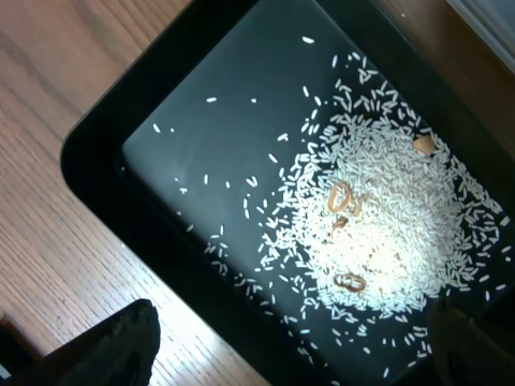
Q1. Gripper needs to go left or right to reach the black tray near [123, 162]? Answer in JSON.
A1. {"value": "left"}

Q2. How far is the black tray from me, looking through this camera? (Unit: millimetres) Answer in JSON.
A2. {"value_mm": 229}

